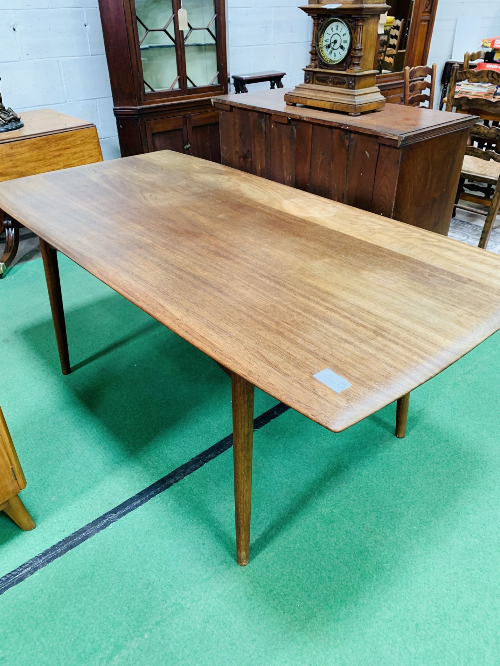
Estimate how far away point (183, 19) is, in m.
2.910
